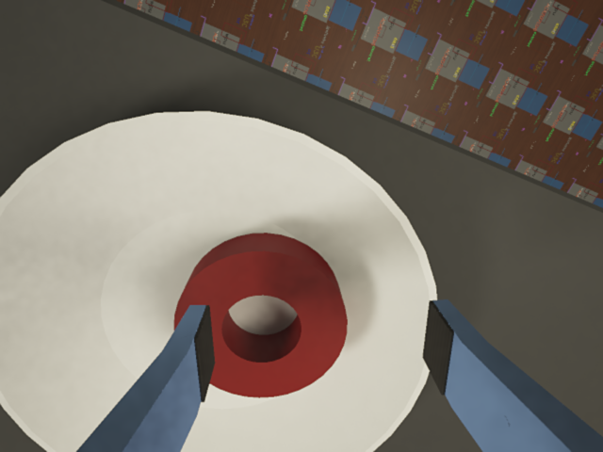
the plate at column 137, row 252 or the point at column 53, row 215 nearer to camera
point at column 53, row 215

From this vantage point, how far off is the point at column 221, row 67? Answer in centimetres. Leave out the unit.
14.3

does the camera sit more than 30 cm from the point at column 534, row 201
Nope.

Pick the farther one: the point at column 597, row 72 or the point at column 346, row 146.
point at column 597, row 72

What's the length of the vector from the plate at column 137, row 252 to the point at column 597, row 72? Answer in centimetres. Leave out the unit.
131.3

What depth does the camera see the point at column 337, row 208 at? Answer in centimetres. Leave out the unit.
14.8

